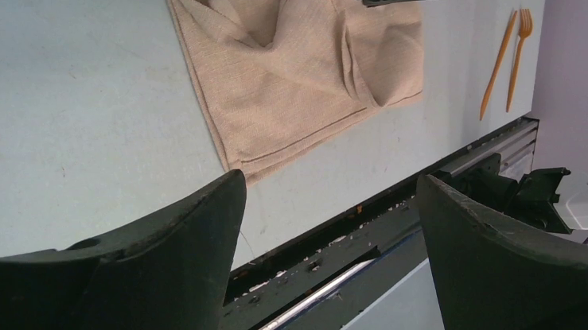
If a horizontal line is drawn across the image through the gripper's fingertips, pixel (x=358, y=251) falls below it.
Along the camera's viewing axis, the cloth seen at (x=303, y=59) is 288 millimeters out.
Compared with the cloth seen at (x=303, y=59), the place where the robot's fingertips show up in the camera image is lower.
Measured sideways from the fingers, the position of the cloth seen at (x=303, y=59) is 22 millimeters left.
